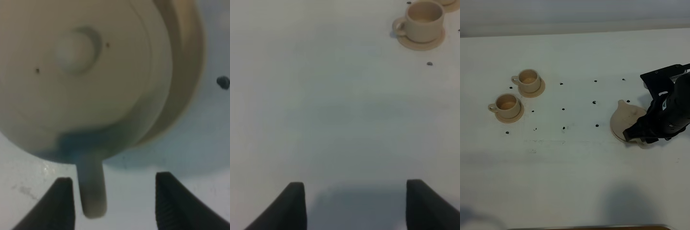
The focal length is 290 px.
1. What's the camera's distance to the point at (206, 144)? Answer in a sentence.
It's roughly 7.2 inches from the lens.
2. How much distance separates the camera from the squat round pale tan teapot at (66, 81)? Tell me briefly.
4.5 inches.
3. What's the distance to the point at (90, 54) from the camera position? Tell me briefly.
4.3 inches, roughly.
4. Measure the straight-line distance from the squat round pale tan teapot at (66, 81) to the point at (114, 148). Tell me briefly.
Straight line: 1.4 inches.
5. Is it the point at (222, 223) or the point at (124, 121) that's farther from the camera? Answer in a sentence.
The point at (124, 121) lies farther out.
6. Estimate the camera's range to the point at (114, 148). Answer in a sentence.
The point at (114, 148) sits about 4.8 inches away.
